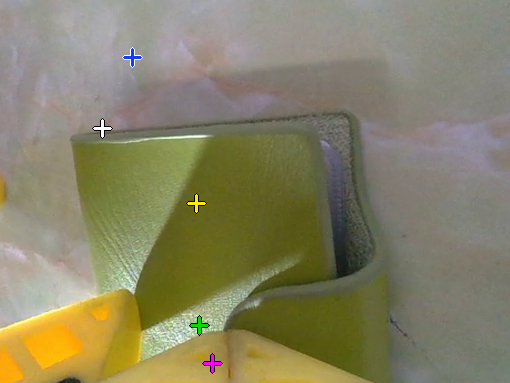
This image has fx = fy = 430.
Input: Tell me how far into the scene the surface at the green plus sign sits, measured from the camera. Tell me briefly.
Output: Depth: 0.10 m.
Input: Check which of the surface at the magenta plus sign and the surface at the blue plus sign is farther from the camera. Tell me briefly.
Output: That would be the surface at the blue plus sign.
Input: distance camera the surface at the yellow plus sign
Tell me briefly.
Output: 0.09 m.
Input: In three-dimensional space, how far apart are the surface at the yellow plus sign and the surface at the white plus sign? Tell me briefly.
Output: roughly 0.05 m
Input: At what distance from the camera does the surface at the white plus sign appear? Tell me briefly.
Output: I'd say 0.13 m.
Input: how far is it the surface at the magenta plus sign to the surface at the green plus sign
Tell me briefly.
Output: Estimated: 0.03 m.
